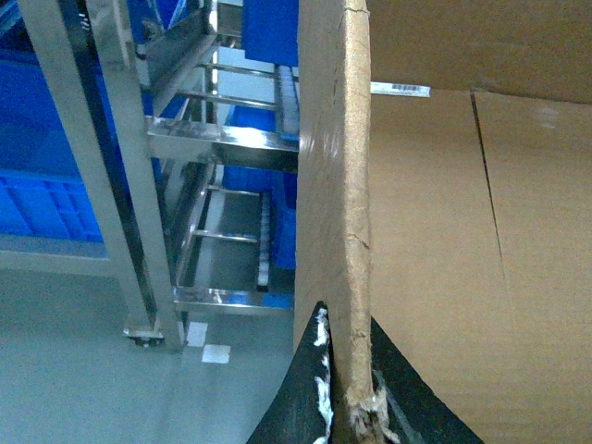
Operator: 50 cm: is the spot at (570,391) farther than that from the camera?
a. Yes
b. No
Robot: b
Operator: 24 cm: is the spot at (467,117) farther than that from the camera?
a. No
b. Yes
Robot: b
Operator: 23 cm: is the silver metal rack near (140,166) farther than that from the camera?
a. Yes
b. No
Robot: a
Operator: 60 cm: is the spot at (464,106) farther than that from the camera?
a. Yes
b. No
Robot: b
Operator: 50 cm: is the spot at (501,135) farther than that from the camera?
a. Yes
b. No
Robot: b
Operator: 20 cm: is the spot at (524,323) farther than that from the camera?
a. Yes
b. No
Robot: a
